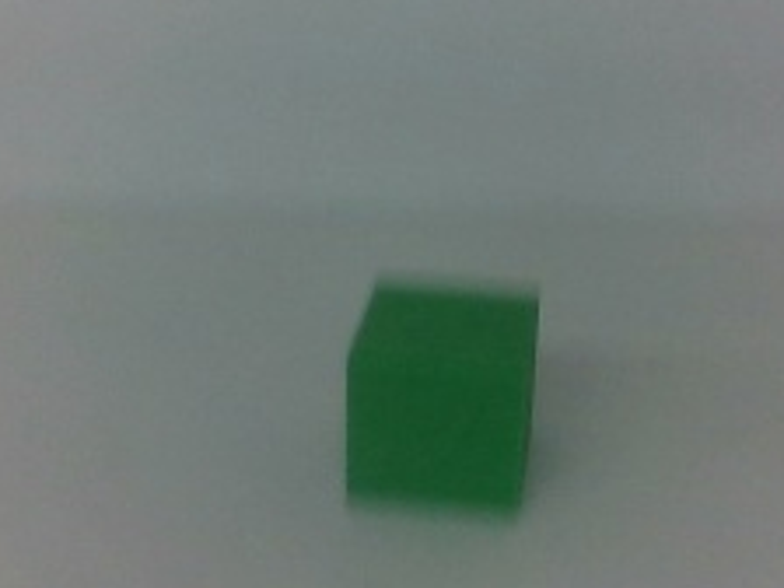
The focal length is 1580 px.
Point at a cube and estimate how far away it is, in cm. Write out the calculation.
Location: (442, 337)
Edges: (432, 502), (446, 285)
Size in the image = sqrt((446 - 432)**2 + (502 - 285)**2) = 217 px
Physical size ~ 6.5 cm
Depth = focal length * physical size / size in the image = 1580 * 6.5 / 217 = 47.3 cm
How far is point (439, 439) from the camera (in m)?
0.45
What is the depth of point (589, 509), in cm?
46.2
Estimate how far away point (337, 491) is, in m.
0.47
